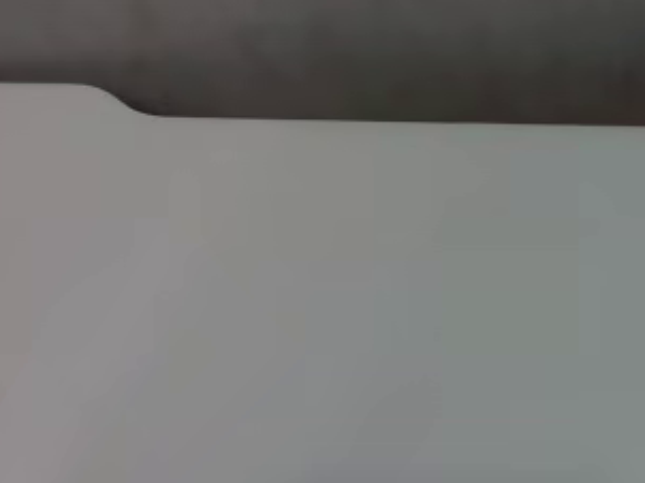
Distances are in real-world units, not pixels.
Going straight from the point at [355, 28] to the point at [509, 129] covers 8.5 centimetres.
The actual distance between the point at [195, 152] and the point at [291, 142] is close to 4.5 centimetres.
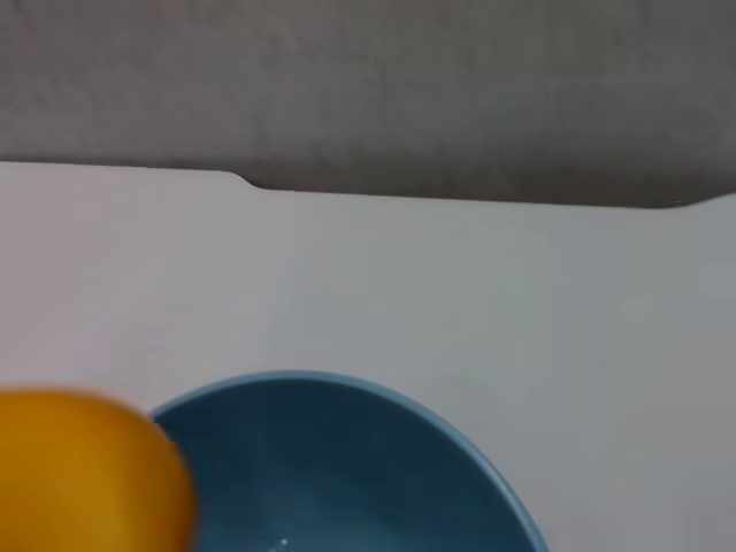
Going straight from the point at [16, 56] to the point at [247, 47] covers 23.9 centimetres.
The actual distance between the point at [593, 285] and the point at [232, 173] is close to 35.4 centimetres.
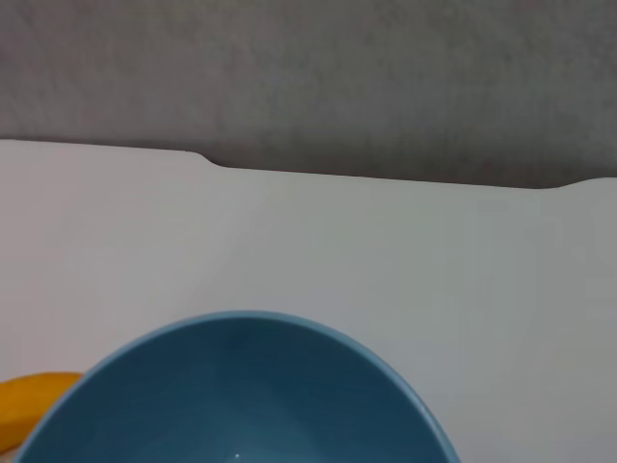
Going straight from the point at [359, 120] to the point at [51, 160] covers 38.5 centimetres.
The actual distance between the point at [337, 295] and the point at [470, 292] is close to 9.8 centimetres.
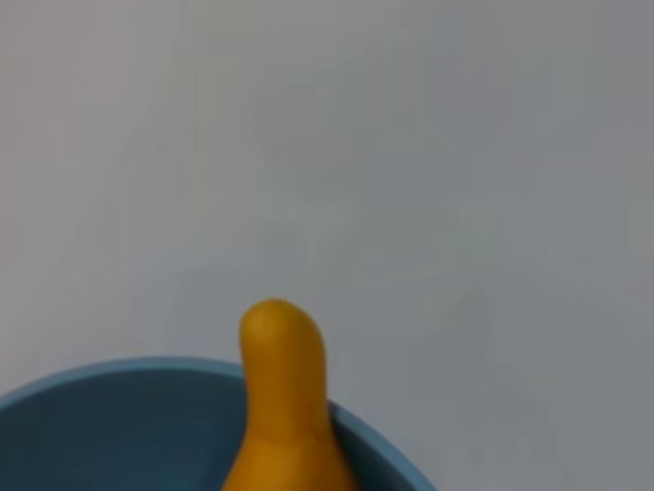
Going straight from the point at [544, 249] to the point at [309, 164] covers 9.1 centimetres.
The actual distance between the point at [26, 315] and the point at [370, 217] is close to 13.0 centimetres.
